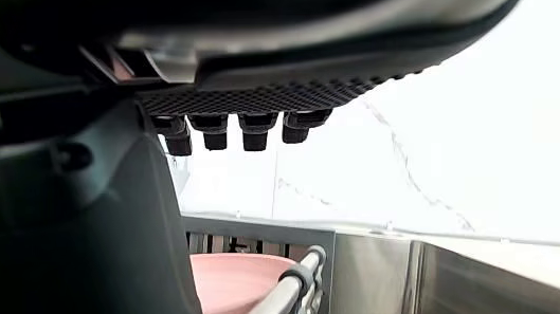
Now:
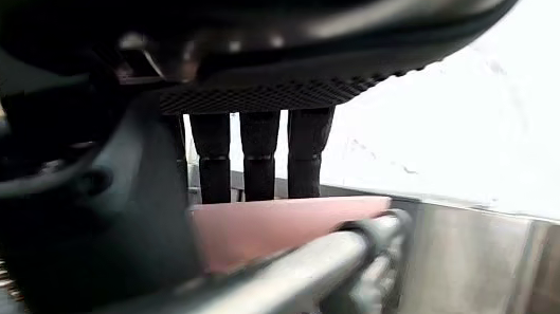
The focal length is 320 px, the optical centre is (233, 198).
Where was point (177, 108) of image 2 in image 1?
on the gripper
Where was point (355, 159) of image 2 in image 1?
[282, 194]
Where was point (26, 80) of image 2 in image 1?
on the gripper
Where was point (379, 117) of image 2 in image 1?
[298, 159]
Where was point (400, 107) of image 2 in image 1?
[313, 150]
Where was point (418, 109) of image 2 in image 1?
[327, 151]
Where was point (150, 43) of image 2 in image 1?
on the gripper
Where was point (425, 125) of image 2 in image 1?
[333, 164]
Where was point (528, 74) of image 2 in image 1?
[403, 123]
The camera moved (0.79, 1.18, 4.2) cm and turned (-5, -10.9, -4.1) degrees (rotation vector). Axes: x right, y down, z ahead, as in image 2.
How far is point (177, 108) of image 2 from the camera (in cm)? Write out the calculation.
In image 1: it moves with the camera, so can't triangulate
Estimated depth: about 7.9 cm
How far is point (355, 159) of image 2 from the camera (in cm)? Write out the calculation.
In image 1: (282, 194)
Lens distortion: small
Corrected for the turn = (282, 194) rotated by (5, 10.9, 4.1) degrees = (349, 171)
Shift in y = 171 - 159 = 12 px
Pixels from centre = 171 - 198 = -27 px
Depth = (focal length * move down - pixels from centre * move ahead) / shift = (320 * 1.18 - (-27) * 4.2) / 12 = (377.6 - (-113.4)) / 12 = 491 / 12 = 40.9 cm
